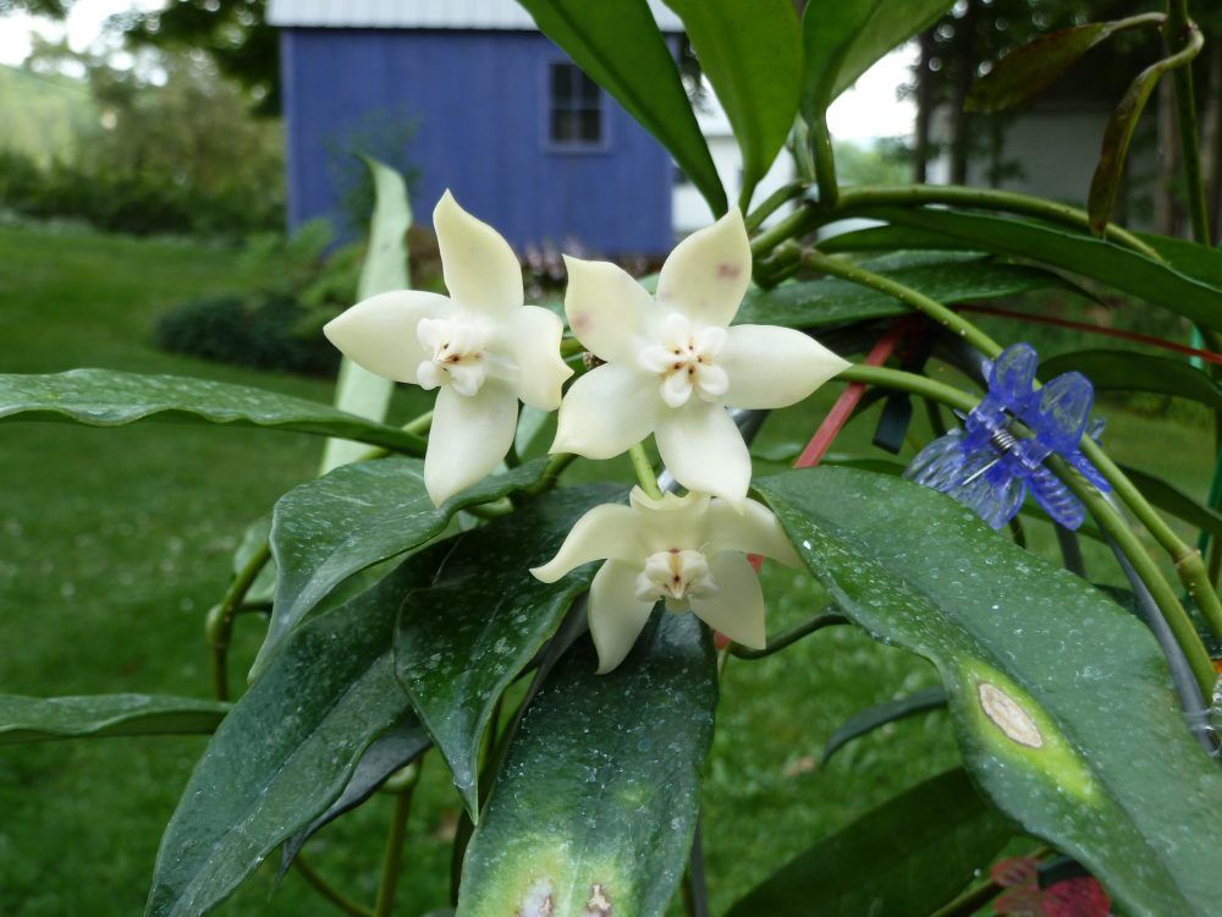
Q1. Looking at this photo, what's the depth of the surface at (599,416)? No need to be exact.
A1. 0.40 m

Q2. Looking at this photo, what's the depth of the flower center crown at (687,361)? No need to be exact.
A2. 0.40 m

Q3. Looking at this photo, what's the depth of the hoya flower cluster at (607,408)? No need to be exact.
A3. 0.40 m

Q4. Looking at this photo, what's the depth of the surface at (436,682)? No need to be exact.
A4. 0.41 m

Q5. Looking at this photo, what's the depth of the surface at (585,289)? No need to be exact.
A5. 0.40 m

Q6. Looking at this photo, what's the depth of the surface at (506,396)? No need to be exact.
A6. 0.42 m

